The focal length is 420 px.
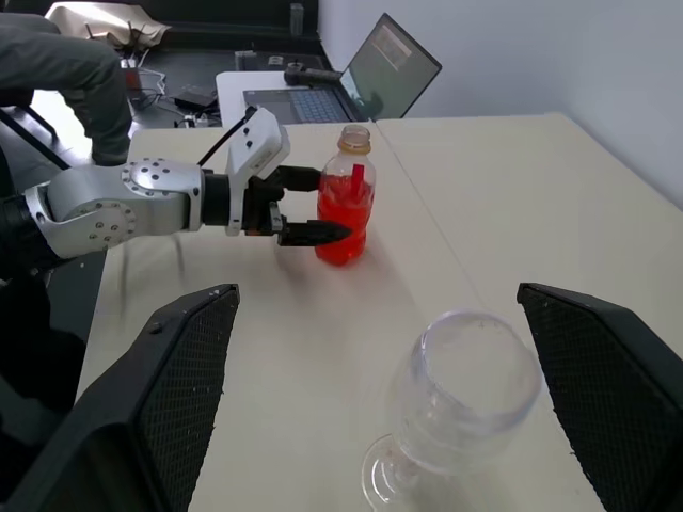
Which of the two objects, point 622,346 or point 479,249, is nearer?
point 622,346

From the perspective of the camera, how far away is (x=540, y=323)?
0.095 m

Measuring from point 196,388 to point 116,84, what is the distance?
1552mm

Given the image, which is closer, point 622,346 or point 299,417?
point 622,346

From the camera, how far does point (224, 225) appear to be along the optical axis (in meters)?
0.382

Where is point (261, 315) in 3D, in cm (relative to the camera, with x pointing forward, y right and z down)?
(40.6, -7.1, 5.8)

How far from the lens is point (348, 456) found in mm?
323

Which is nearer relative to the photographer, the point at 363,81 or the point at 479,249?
the point at 479,249

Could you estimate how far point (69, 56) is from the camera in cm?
120.0

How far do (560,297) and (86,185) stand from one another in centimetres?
33.9

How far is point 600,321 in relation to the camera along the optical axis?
0.075 meters

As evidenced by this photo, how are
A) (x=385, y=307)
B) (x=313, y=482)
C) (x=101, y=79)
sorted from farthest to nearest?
(x=101, y=79) > (x=385, y=307) > (x=313, y=482)

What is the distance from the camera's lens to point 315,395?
356 mm

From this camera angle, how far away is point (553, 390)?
0.090 m

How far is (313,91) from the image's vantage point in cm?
103.2

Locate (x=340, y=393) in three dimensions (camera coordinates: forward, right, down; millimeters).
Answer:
(359, 4, 118)

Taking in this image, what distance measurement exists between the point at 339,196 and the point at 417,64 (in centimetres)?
58.9

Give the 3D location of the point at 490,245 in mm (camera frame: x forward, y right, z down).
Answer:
(509, 186, -11)

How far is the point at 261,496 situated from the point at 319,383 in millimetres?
98

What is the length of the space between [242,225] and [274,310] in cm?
9.0

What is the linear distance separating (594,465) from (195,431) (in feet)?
0.235

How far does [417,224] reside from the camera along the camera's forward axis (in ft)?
1.714

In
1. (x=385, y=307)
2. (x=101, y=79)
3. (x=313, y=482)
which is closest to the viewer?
(x=313, y=482)
